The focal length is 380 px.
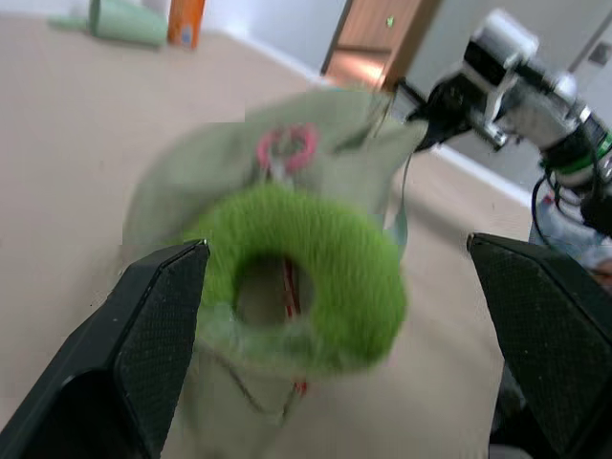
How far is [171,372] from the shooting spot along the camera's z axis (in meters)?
0.074

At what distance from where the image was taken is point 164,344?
0.235 feet

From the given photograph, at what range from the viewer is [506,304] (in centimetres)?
8.5

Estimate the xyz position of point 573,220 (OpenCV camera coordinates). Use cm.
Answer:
(30.1, -1.2, 42.9)

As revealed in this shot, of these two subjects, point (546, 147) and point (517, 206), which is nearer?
point (546, 147)

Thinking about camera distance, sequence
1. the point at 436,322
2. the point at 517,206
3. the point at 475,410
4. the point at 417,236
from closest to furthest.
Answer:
1. the point at 475,410
2. the point at 436,322
3. the point at 417,236
4. the point at 517,206

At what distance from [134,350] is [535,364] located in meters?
0.075

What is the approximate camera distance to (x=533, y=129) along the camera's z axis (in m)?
0.356

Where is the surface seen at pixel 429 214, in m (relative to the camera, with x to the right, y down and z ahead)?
(0.156, -0.021, 0.496)

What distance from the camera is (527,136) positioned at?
0.366 meters

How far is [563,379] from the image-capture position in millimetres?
66

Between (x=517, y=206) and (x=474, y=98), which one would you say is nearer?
(x=474, y=98)

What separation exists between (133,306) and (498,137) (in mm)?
346

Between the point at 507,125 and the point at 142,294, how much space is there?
15.25 inches

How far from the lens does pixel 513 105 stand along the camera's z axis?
34.9cm

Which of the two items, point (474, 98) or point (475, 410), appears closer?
point (475, 410)

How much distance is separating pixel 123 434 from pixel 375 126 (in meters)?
0.204

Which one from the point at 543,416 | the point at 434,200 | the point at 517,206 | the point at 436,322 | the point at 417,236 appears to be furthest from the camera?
the point at 517,206

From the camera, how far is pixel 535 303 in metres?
0.074

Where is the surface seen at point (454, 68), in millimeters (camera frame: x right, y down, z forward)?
(127, -144, 331)

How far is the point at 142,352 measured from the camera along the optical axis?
0.208ft

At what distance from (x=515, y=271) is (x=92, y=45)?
0.643 meters

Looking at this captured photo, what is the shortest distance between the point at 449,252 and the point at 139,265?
0.404 m
